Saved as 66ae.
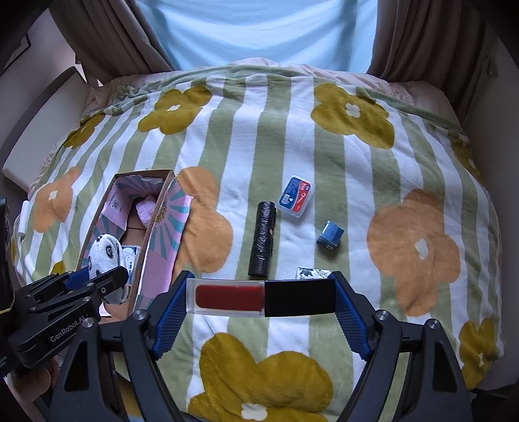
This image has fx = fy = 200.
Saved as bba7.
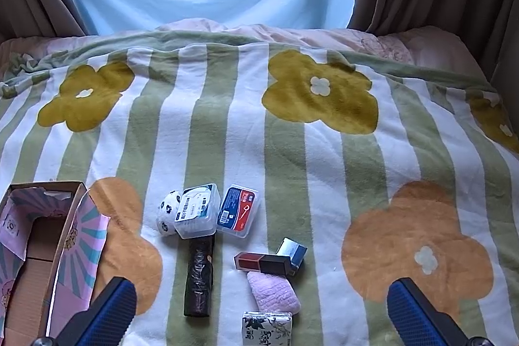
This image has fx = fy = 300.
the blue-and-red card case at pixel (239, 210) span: 79mm.
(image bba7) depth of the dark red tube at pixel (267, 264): 399mm.
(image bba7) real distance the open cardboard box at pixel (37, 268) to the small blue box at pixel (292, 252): 433mm.
